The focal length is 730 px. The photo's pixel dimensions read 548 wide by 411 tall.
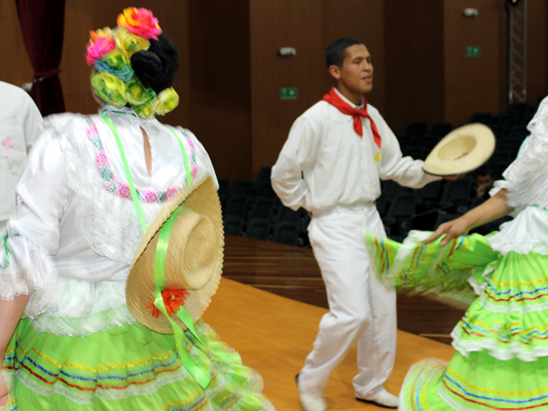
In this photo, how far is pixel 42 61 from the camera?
8463mm

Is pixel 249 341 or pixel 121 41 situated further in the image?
pixel 249 341

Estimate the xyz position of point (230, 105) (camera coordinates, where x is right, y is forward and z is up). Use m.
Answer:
(-0.62, 10.40, 1.43)

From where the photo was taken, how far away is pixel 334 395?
3354 millimetres

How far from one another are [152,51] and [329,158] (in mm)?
1759

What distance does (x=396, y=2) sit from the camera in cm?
1166

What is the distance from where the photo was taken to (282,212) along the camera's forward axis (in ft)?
25.5

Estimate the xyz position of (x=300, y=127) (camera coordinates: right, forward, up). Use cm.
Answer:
(12, 328, 35)

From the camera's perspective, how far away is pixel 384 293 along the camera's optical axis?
323 cm

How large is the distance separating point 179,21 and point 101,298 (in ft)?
30.3

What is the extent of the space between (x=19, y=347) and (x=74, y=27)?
8.23 m

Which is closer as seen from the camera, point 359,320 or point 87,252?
point 87,252

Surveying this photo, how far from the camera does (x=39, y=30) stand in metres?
8.42

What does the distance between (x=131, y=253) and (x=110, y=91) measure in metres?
0.35

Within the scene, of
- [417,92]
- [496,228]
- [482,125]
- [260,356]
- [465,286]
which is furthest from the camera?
[417,92]

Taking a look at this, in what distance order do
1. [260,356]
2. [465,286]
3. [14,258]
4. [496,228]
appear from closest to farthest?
[14,258] < [465,286] < [260,356] < [496,228]

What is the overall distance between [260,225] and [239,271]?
175cm

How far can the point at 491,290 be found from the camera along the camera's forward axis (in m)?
2.22

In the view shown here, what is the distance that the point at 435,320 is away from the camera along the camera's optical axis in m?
4.48

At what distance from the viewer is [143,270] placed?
1.36 m

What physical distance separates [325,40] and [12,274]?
33.0ft

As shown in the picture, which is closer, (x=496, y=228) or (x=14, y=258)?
(x=14, y=258)

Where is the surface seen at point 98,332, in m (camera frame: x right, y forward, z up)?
(-0.35, 1.43, -0.25)
